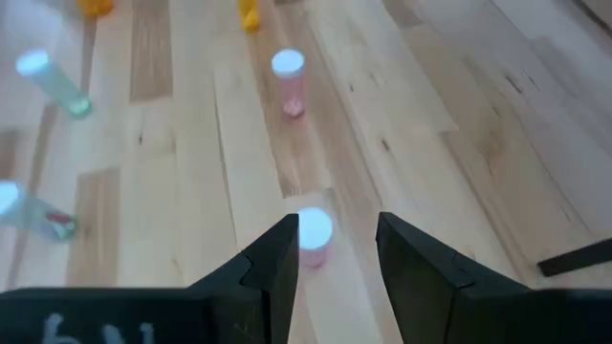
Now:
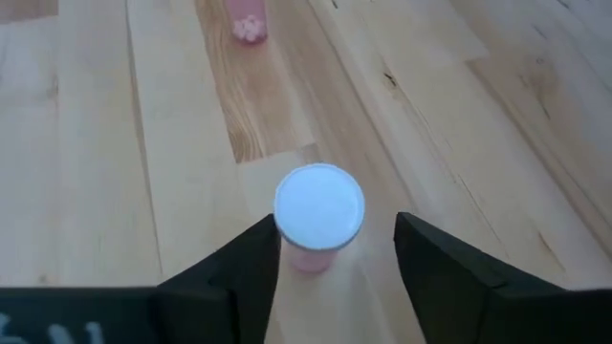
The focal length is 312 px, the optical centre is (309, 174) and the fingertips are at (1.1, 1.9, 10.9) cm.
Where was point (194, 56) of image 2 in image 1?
[257, 125]
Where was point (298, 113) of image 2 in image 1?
[323, 166]
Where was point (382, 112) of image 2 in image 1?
[377, 168]
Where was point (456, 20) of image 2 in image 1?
[436, 101]
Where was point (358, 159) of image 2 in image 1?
[359, 200]
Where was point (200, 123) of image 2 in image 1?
[261, 171]
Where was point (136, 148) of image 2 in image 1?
[223, 186]
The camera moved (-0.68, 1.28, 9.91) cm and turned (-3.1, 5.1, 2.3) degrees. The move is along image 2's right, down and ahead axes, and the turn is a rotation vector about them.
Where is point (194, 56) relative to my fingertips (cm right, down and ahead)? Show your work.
Same point in image 1: (257, 125)
Lens distortion: small
Corrected for the turn = (257, 125) rotated by (3.1, -5.1, -2.3) degrees = (225, 109)
Parallax in y = 109 − 56 = 53 px
Pixels from centre = 109 − 174 = -65 px
Depth = (focal length × move down − pixels from centre × move ahead) / parallax = (312 × 1.28 − (-65) × 9.91) / 53 = (399.36 − (-644.15)) / 53 = 1043.51 / 53 = 19.7 cm
Right of the camera = (x − centre x) × depth / focal length = (194 − 309) × 19.7 / 312 = -7.3 cm
Down from the camera = (y − centre y) × depth / focal length = (56 − 174) × 19.7 / 312 = -7.5 cm
From the fingertips = (right, down, depth) − fingertips = (-7.3, -7.5, 19.7) − (1.1, 1.9, 10.9) = (-8.4, -9.4, 8.8) cm
If I closed now, would that point be between the fingertips? no
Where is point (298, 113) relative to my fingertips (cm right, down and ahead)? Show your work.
Same point in image 1: (323, 166)
Lens distortion: small
Corrected for the turn = (323, 166) rotated by (3.1, -5.1, -2.3) degrees = (295, 149)
Parallax in y = 149 − 113 = 36 px
Pixels from centre = 149 − 174 = -25 px
Depth = (focal length × move down − pixels from centre × move ahead) / parallax = (312 × 1.28 − (-25) × 9.91) / 36 = (399.36 − (-247.75)) / 36 = 647.11 / 36 = 18.0 cm
Right of the camera = (x − centre x) × depth / focal length = (298 − 309) × 18.0 / 312 = -0.6 cm
Down from the camera = (y − centre y) × depth / focal length = (113 − 174) × 18.0 / 312 = -3.5 cm
From the fingertips = (right, down, depth) − fingertips = (-0.6, -3.5, 18.0) − (1.1, 1.9, 10.9) = (-1.7, -5.4, 7.1) cm
If I closed now, would that point be between the fingertips? no
